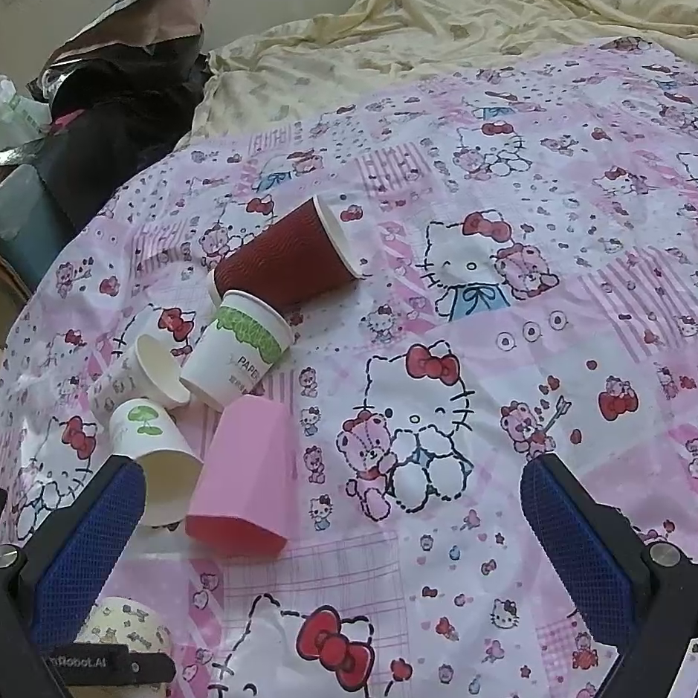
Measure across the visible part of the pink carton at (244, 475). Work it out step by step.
True span ≈ 6.2 cm
Edges: (204, 463), (297, 491)
Apparent span = sqrt((297 - 204)^2 + (491 - 463)^2) = 97 px
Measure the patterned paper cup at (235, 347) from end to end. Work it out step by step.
True span ≈ 8.9 cm
Edges: (198, 396), (268, 306)
Apparent span = sqrt((268 - 198)^2 + (396 - 306)^2) = 114 px
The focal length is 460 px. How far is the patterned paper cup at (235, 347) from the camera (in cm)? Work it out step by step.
Depth = focal length * true span / apparent span = 460 * 8.9 / 114 = 35.9 cm
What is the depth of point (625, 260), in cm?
32.5
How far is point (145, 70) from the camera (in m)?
1.00
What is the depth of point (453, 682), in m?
0.18
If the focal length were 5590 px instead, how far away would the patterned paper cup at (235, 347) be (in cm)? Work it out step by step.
Depth = focal length * true span / apparent span = 5590 * 8.9 / 114 = 436.4 cm
